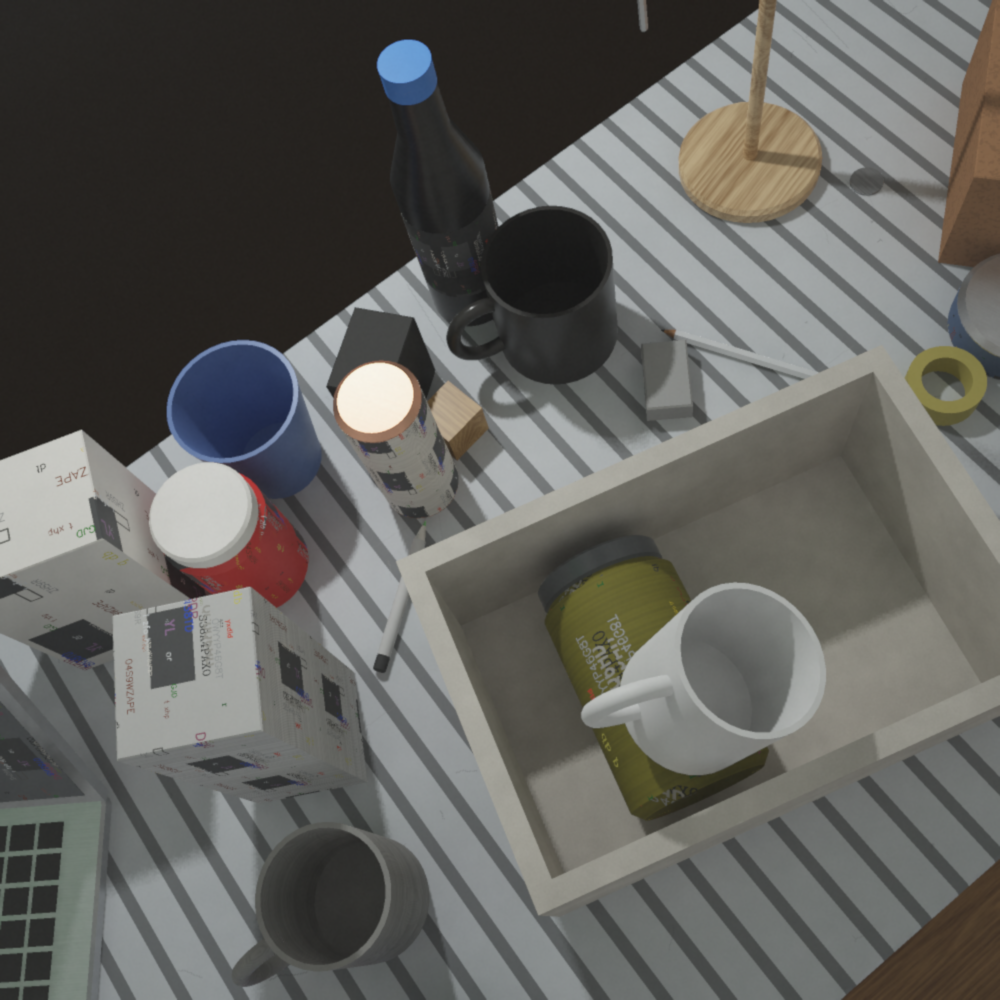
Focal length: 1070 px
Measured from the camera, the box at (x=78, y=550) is 58 cm away.
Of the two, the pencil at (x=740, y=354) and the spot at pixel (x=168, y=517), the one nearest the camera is the spot at pixel (x=168, y=517).
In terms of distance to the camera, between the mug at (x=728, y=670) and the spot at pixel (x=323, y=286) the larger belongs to the spot at pixel (x=323, y=286).
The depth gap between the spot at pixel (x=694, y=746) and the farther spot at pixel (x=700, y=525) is 18 cm.
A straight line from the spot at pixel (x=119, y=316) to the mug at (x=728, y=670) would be 82 cm long.
